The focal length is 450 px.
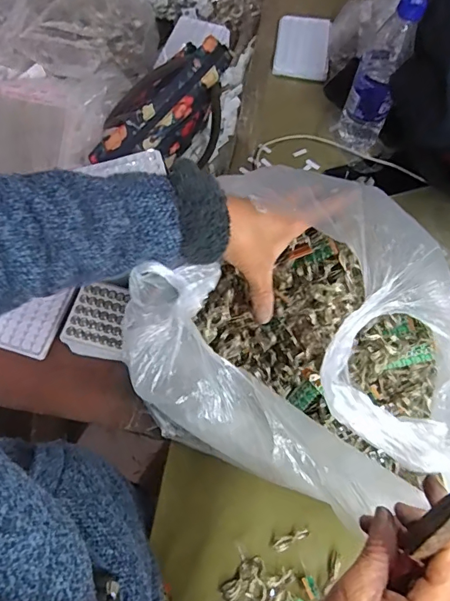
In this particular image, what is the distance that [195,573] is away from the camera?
1.619ft

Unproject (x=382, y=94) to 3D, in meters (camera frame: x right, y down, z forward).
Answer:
(0.214, -0.279, 0.620)

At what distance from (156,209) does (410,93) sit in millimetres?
424

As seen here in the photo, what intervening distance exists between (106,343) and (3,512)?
0.388 meters

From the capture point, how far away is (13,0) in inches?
27.64

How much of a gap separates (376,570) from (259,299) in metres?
0.238

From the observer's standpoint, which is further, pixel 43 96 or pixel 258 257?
pixel 43 96

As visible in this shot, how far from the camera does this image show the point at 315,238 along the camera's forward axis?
43.0 cm

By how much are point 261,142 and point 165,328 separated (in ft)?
1.544

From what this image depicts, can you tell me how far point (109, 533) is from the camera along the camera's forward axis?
0.387 metres

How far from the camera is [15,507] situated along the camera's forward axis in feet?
0.715

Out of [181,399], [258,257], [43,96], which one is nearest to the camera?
[181,399]

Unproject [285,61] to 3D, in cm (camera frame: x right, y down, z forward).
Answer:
(10.2, -40.6, 78.3)

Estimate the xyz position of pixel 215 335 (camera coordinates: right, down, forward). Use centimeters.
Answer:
(-0.9, 3.4, 43.7)

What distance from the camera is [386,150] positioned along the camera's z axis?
0.714 metres

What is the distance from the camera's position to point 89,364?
618 millimetres

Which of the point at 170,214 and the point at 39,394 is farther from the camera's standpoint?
the point at 39,394

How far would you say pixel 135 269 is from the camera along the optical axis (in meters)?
0.385

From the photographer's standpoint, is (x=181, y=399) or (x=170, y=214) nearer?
(x=181, y=399)

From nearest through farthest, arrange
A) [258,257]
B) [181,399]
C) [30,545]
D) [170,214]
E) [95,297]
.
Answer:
[30,545] → [181,399] → [170,214] → [258,257] → [95,297]

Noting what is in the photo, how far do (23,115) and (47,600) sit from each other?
692 mm

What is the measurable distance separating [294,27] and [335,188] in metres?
0.504

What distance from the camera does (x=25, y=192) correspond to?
0.324m
